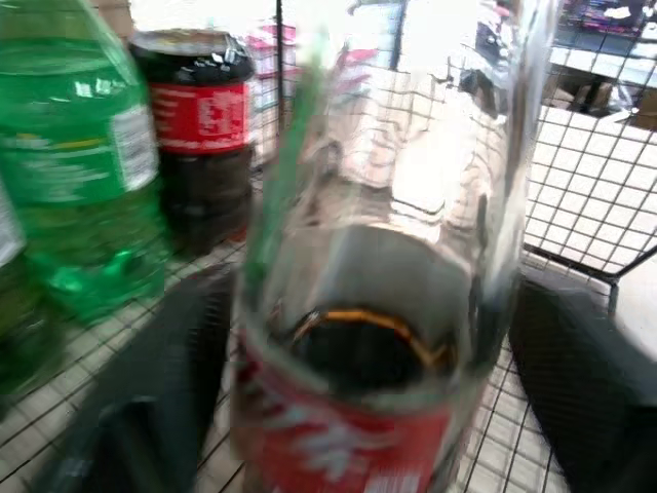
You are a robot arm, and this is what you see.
the depth at the green plastic bottles at <73, 175>, in centimetres?

15.0 cm

Can you measure the spot at pixel <61, 136> to the spot at pixel <91, 128>, in centimetres?

1.0 cm

Estimate how far the spot at pixel <162, 63> lies from the green plastic bottles at <73, 175> in the physical scene. (in centimetres)

6.5 cm

Looking at this photo, what's the depth of the spot at pixel <162, 63>, in centimetres?

17.9 cm

Looking at this photo, what's the depth of the spot at pixel <35, 141>, in centimetres?

14.0 cm

Please tell me the depth of the spot at pixel <209, 283> as seen from the camera. (in centimetres)

8.0 cm

Say the depth of the spot at pixel <61, 136>. (in centimetres)

14.3 cm

